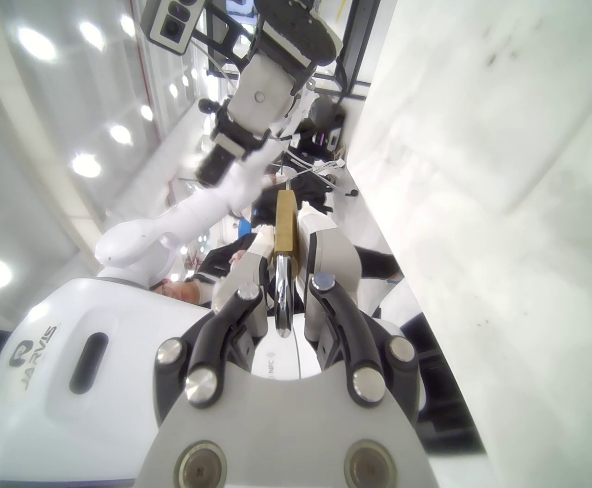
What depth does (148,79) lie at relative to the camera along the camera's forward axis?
13.437 feet

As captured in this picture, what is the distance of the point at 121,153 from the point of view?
406.3 cm

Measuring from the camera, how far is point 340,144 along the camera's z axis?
210.8 centimetres

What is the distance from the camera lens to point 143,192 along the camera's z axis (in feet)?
13.88

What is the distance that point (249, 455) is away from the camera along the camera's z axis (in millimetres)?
47

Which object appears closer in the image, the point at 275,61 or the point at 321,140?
the point at 275,61

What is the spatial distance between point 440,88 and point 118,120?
526.1 centimetres

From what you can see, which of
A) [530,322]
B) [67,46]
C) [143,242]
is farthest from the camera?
[67,46]

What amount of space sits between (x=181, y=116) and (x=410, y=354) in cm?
645.2

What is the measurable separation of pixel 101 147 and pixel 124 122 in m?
0.68

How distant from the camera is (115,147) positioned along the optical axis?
12.890 feet

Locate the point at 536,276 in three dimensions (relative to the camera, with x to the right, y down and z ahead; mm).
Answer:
(189, 33, 161)

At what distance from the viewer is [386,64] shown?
0.39 meters

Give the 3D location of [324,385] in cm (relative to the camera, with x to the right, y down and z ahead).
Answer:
(0.8, 4.1, 6.0)

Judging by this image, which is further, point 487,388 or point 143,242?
point 143,242

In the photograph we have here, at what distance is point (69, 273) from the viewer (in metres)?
3.58

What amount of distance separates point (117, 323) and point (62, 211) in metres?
4.66
